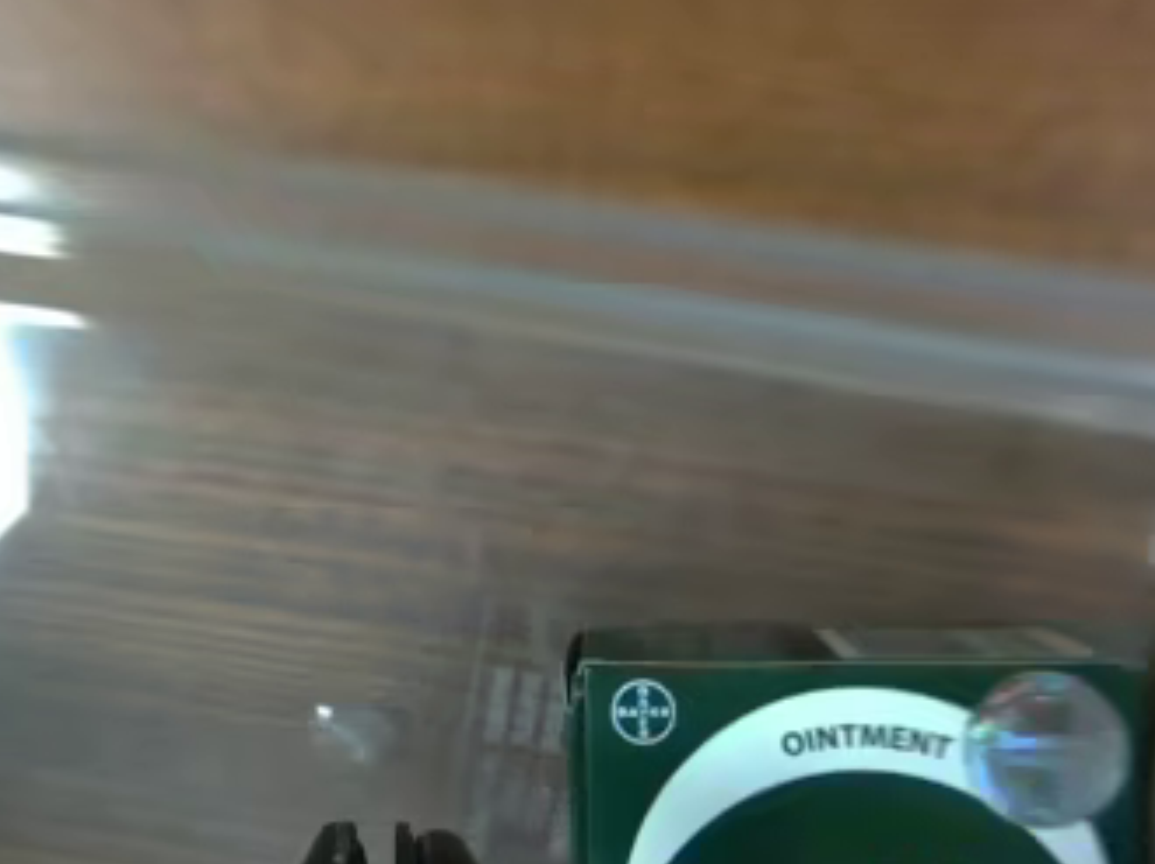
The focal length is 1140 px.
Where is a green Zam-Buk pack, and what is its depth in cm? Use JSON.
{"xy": [859, 802], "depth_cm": 13.5}
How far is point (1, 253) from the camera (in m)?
0.178
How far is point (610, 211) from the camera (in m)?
0.164
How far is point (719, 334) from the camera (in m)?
0.163
